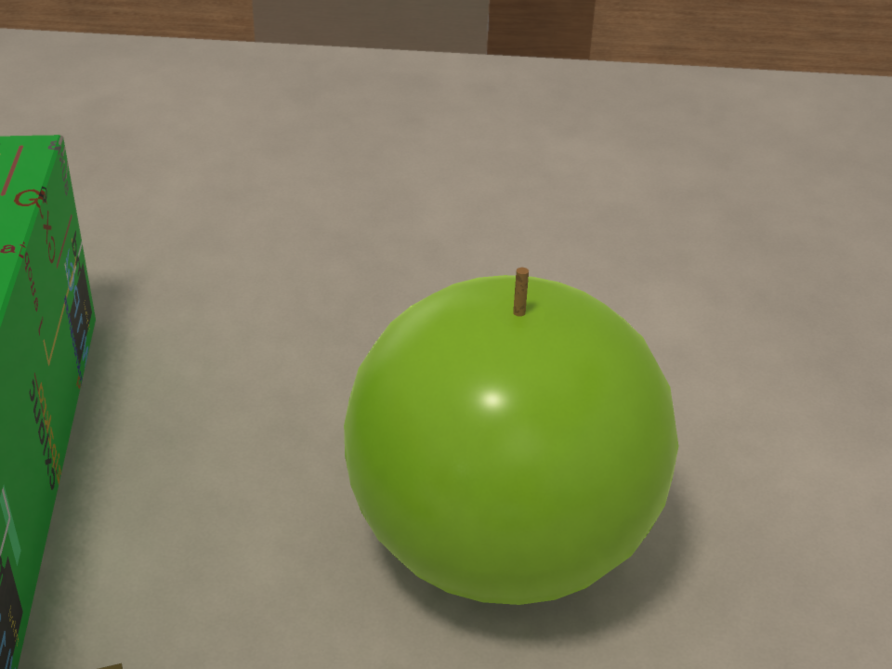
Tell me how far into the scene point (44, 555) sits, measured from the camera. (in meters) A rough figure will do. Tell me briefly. Its depth is about 0.28 m.
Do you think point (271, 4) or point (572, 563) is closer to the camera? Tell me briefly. Going with point (572, 563).
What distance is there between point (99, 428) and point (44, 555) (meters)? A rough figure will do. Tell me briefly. It comes to 0.04 m.
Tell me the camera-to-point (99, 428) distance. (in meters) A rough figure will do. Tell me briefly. Point (99, 428) sits about 0.31 m away.
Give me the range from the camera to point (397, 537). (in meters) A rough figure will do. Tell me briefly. Somewhere near 0.24 m.
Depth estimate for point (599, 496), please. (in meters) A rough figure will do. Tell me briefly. Its depth is about 0.23 m.
